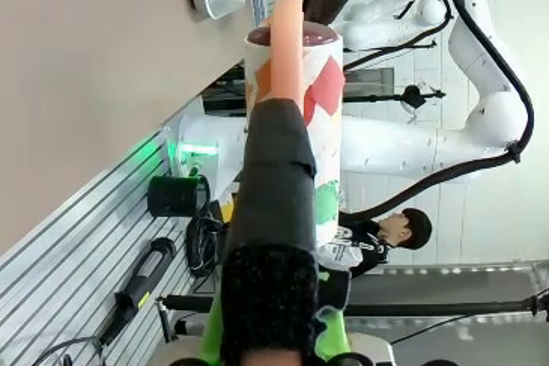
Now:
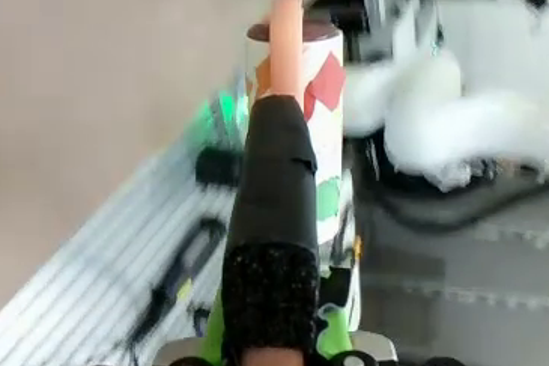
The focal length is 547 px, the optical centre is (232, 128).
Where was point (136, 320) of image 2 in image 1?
[103, 321]
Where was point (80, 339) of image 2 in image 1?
[59, 328]
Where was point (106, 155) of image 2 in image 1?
[122, 113]
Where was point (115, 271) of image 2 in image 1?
[88, 267]
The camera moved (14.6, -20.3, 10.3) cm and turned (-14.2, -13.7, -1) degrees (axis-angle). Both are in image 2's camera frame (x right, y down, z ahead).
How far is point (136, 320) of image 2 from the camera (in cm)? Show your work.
In image 1: (103, 321)
Lens distortion: too large to triangulate
Depth by eye ≈ 80.2 cm
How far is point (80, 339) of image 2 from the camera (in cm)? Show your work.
In image 1: (59, 328)
Lens distortion: too large to triangulate
Depth by eye ≈ 69.5 cm
